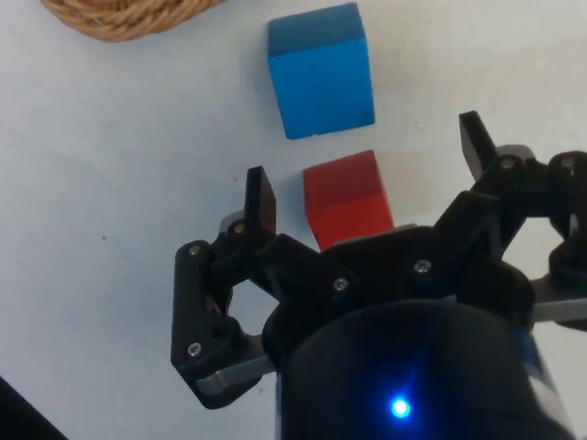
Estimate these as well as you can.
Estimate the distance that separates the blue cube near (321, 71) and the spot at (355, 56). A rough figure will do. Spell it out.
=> Eighteen millimetres.
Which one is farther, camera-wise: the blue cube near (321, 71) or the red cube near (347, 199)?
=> The red cube.
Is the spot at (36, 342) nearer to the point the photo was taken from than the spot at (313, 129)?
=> No.
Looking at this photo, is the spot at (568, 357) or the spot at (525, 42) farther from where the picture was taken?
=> The spot at (568, 357).
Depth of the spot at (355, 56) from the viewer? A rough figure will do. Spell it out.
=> Two hundred seventy-five millimetres.
